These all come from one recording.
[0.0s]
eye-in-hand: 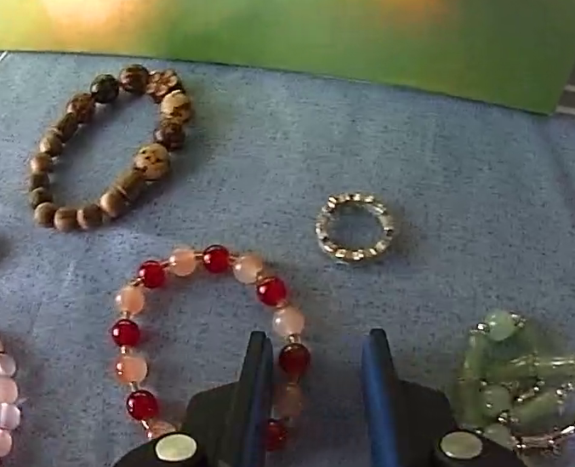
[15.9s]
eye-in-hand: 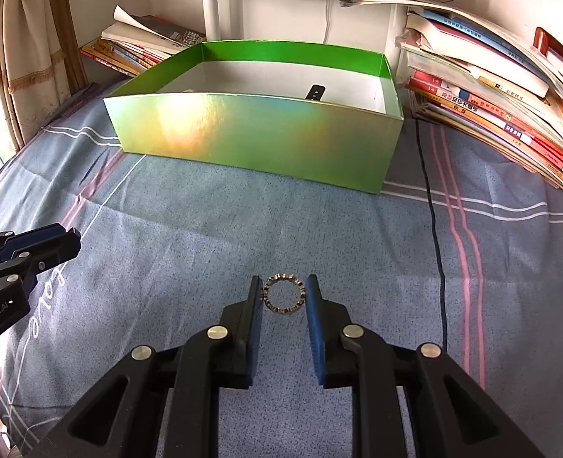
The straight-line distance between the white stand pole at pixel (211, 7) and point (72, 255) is forty-eight centimetres.
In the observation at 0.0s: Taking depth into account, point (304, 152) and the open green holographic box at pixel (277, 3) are five centimetres apart.
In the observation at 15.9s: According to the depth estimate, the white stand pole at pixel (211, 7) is thirty-three centimetres from the camera.
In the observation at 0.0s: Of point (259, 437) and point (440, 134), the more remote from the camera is point (440, 134).
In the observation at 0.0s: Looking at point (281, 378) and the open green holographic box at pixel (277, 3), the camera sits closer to point (281, 378).
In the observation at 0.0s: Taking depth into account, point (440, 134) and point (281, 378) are nine centimetres apart.
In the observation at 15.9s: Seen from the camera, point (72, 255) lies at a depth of thirteen centimetres.
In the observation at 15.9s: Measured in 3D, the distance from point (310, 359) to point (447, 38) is thirty-one centimetres.
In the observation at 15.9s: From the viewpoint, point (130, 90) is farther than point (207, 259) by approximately five centimetres.
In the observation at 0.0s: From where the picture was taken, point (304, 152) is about seventeen centimetres away.
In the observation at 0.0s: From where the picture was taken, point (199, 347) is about thirteen centimetres away.
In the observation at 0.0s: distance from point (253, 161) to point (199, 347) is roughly six centimetres
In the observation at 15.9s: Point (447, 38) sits sixteen centimetres from the camera.
